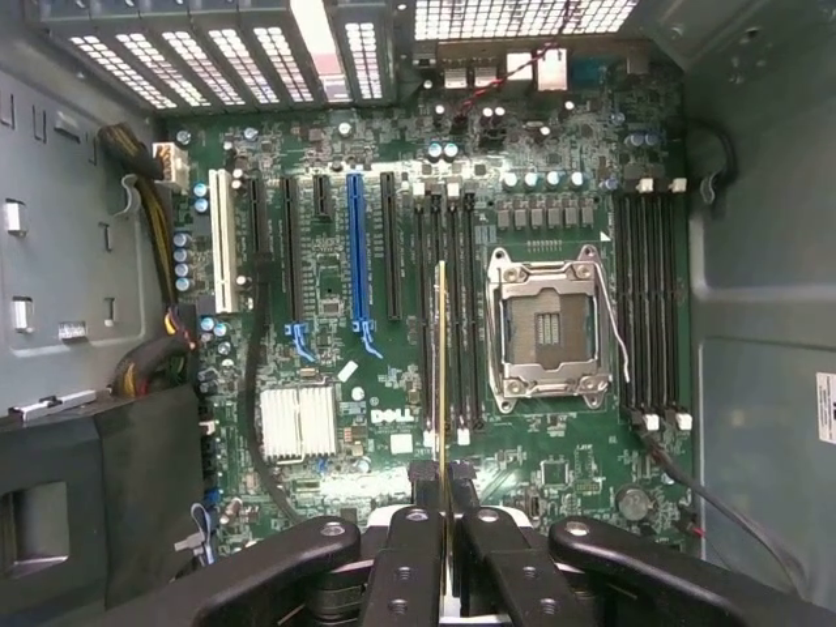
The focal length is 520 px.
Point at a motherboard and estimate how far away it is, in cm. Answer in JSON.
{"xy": [500, 190], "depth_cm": 32.2}
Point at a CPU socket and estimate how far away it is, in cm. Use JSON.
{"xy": [546, 316], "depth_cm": 32.2}
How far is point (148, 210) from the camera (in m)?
0.300
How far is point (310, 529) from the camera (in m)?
0.100
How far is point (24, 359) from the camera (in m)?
0.202
